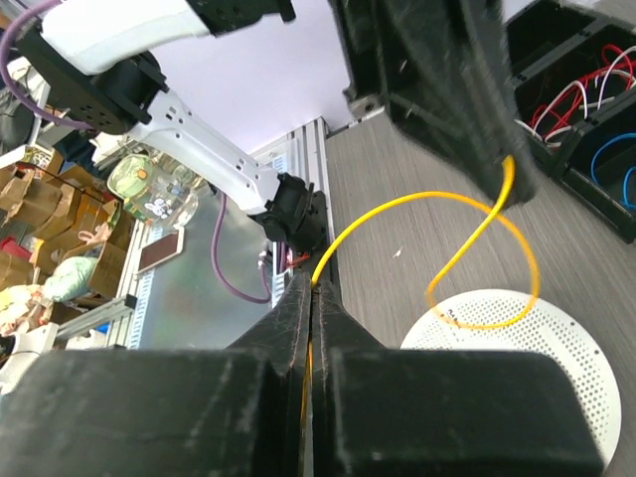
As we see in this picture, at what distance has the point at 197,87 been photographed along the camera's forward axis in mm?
769

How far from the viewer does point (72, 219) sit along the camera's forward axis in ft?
7.78

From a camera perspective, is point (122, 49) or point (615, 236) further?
point (615, 236)

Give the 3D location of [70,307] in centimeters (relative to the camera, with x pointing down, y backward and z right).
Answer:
(36.1, -200.5, -129.8)

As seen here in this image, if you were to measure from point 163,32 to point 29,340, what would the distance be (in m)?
1.03

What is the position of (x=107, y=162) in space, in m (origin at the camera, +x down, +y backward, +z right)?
(-0.200, -1.019, -0.558)

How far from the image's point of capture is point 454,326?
1.361 ft

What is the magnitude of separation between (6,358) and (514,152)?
50.25 inches

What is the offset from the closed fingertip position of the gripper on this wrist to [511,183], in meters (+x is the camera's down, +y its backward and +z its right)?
(-0.042, -0.017, 0.085)

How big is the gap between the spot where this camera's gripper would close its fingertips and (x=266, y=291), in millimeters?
538

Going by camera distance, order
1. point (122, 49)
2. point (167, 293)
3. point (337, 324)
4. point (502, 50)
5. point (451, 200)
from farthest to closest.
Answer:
point (167, 293), point (451, 200), point (122, 49), point (502, 50), point (337, 324)

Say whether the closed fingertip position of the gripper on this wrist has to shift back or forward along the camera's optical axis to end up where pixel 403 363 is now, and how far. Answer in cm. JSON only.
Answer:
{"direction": "back", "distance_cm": 11.5}

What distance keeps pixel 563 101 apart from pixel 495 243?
0.749ft

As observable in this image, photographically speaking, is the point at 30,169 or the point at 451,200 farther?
the point at 30,169

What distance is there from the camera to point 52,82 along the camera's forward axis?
377mm

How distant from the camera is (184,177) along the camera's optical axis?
35.76 inches

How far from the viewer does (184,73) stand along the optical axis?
0.74 metres

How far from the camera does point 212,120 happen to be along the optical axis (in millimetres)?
836

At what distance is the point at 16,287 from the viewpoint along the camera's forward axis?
6.698 ft

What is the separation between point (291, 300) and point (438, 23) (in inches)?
4.85

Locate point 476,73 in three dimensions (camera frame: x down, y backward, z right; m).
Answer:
(-0.068, -0.158, 0.064)

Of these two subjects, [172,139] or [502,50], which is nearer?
[502,50]

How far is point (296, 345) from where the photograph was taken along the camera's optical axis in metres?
0.08

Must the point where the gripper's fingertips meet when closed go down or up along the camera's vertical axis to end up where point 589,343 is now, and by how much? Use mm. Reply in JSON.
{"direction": "down", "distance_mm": 76}

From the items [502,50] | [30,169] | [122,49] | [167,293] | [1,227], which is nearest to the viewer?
[502,50]

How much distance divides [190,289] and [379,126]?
0.49 meters

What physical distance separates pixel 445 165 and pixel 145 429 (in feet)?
2.07
